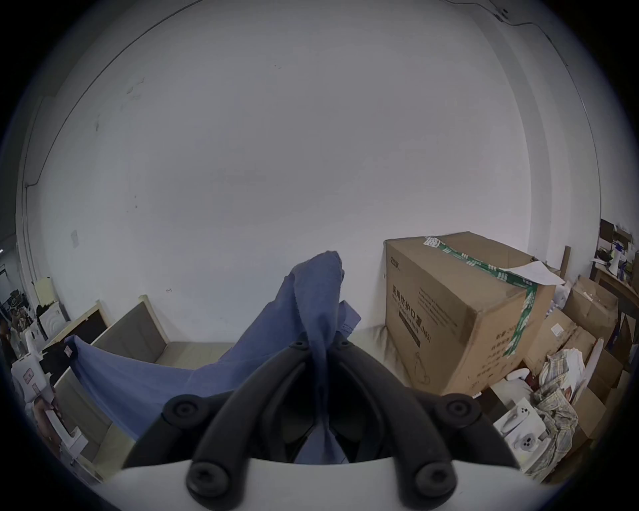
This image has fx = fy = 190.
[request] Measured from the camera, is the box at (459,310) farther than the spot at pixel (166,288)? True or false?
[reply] False
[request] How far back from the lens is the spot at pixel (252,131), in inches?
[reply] 27.4 in
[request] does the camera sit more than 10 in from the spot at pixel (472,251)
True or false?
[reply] True
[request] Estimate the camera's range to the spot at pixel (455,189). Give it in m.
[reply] 0.808 m
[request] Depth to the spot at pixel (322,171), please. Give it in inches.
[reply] 30.5 in
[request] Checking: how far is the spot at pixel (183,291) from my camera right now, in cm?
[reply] 90.9 cm
